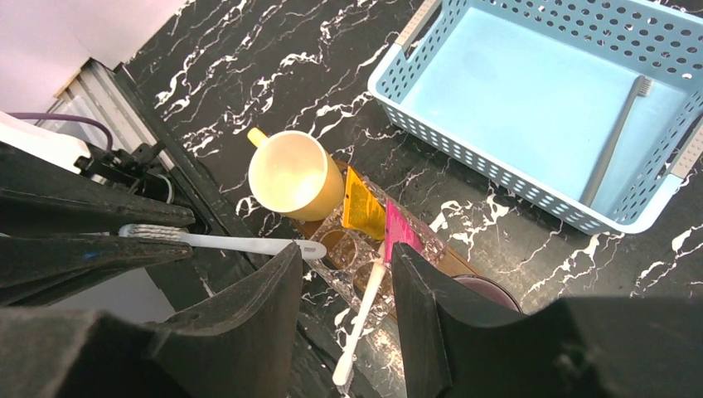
Query: Is the surface at (544, 59) farther from the camera than the surface at (179, 197), or is it the other way around?
Result: The surface at (179, 197) is the farther one.
Query: Would you say the surface at (186, 245) is behind the surface at (373, 186), depth-wise, from the camera's view?
Result: no
Query: Does the surface at (319, 218) lie farther from the camera than the surface at (53, 259)?
Result: yes
Query: Find the depth of the light-blue perforated plastic basket @ (464, 153). Give it in cm. Roughly is fine.
Result: The depth is 39 centimeters.
Query: Estimate depth: the surface at (67, 158). Give it in cm. Roughly is fine.
Result: That's 37 centimeters.
Query: What is the direct line distance between the light-blue perforated plastic basket @ (464, 153) and the surface at (544, 59)? Give it in cm. Roughly is fine.
Result: Estimated: 17 centimeters.
